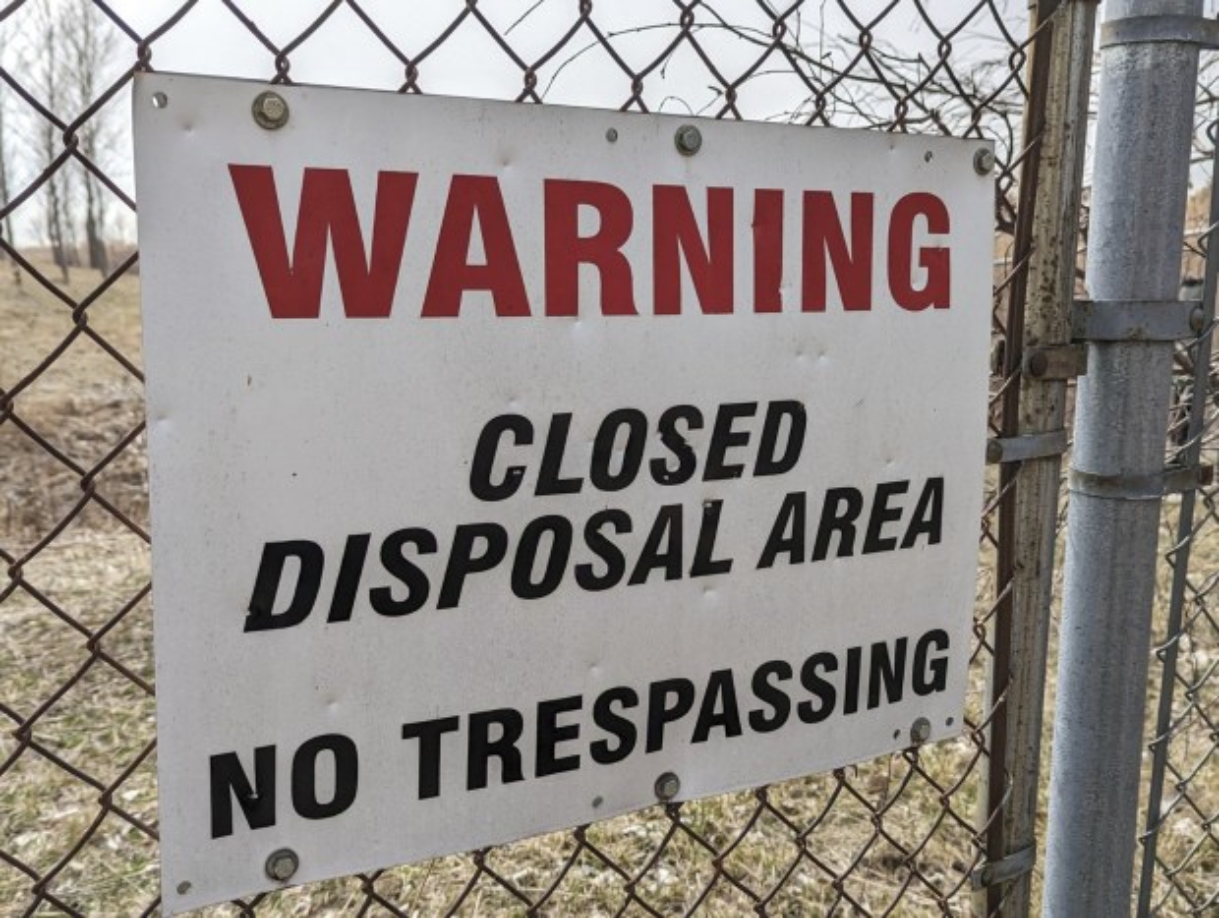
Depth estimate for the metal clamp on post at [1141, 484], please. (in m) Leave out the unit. 0.981
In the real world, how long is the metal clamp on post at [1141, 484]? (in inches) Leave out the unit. 3.7
